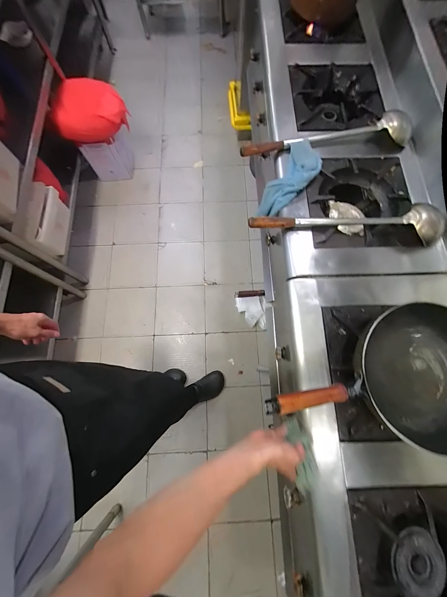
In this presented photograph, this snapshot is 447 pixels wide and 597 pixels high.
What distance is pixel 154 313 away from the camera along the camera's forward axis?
1.380 meters

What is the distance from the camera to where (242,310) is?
133.5 centimetres

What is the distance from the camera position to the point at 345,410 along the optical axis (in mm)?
509

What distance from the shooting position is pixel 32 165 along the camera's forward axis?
1.044 meters

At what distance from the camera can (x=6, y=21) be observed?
3.940ft

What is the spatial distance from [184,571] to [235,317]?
1184mm

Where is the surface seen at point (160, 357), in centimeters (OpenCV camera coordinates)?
(-36.4, 33.4, 129.3)

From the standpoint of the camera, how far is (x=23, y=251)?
102.6 cm

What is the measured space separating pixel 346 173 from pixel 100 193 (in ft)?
5.212

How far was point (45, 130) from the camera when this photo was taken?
51.57 inches

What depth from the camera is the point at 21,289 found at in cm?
125.9

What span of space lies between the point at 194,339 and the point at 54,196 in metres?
1.025

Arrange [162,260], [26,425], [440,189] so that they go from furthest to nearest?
[162,260] → [440,189] → [26,425]

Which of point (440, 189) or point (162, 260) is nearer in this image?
point (440, 189)

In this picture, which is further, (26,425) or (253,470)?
(253,470)

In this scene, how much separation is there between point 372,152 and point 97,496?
1.136 m

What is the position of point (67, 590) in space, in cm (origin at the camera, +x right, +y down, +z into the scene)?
(-16.1, 30.0, 23.2)

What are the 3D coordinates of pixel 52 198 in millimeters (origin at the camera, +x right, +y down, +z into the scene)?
(-845, -491, 1125)

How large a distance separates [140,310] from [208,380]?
58.9 cm

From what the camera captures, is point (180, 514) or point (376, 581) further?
point (376, 581)

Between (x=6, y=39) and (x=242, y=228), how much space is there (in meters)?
1.629

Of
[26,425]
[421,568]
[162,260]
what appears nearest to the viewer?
[26,425]

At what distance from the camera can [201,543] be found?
104.2 cm
